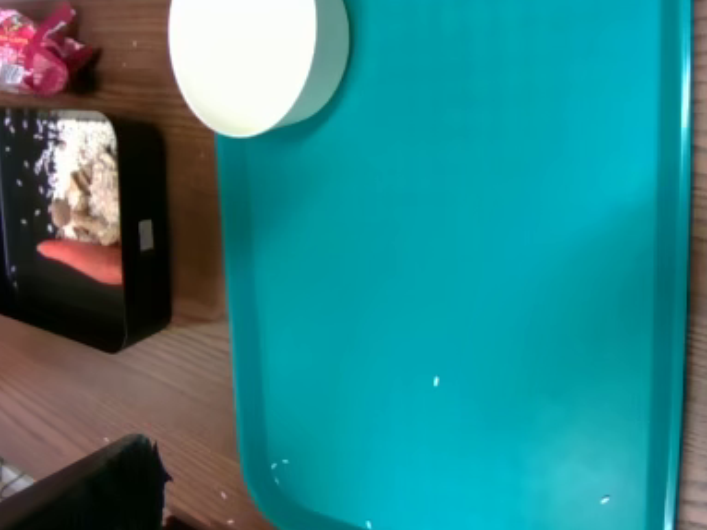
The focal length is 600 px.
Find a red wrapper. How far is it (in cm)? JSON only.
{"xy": [34, 58], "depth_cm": 46.9}
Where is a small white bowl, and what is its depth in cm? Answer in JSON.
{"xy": [255, 19], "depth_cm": 34.6}
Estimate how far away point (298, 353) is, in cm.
41.8
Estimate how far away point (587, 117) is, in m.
0.298
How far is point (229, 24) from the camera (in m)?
0.355
